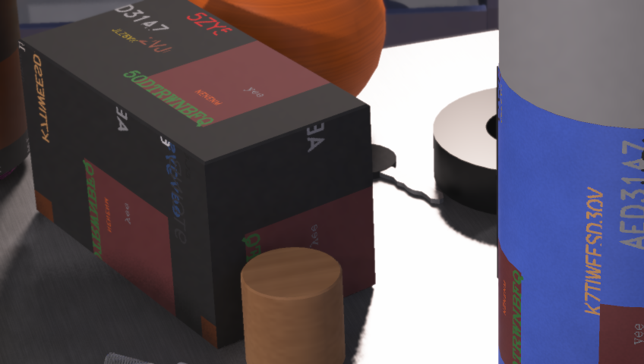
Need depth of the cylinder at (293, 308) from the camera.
28.4 inches.
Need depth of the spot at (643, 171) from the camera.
22.2 inches.
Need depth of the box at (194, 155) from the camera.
28.6 inches.
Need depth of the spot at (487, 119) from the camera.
33.6 inches.
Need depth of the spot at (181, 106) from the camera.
29.8 inches.
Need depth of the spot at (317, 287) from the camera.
28.5 inches.
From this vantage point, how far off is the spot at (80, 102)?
30.8 inches.
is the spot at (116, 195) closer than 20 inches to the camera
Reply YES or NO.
NO.
